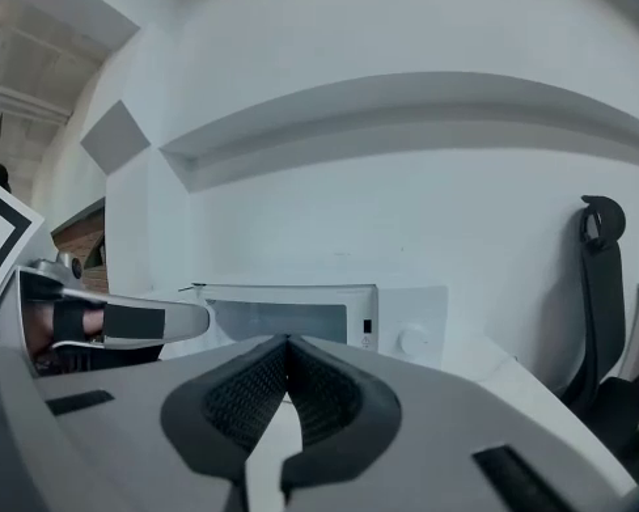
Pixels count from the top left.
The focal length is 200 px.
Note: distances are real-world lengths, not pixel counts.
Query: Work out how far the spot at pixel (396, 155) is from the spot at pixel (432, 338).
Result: Looks like 488 mm.
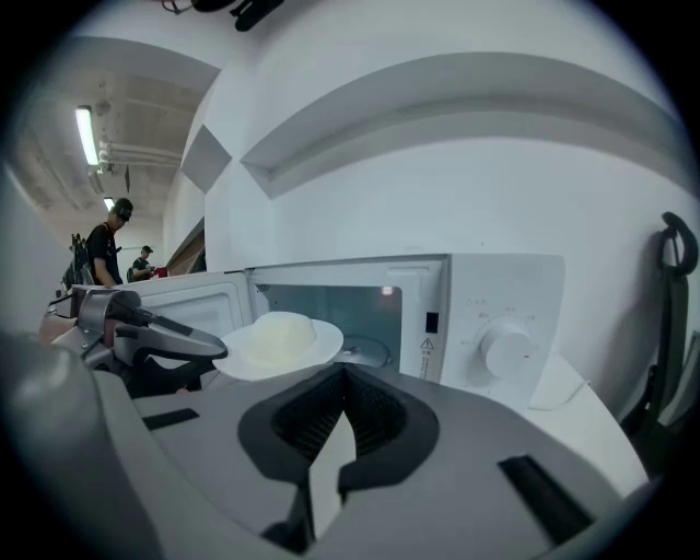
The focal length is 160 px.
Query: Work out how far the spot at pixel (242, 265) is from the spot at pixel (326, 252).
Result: Looks like 336 mm.
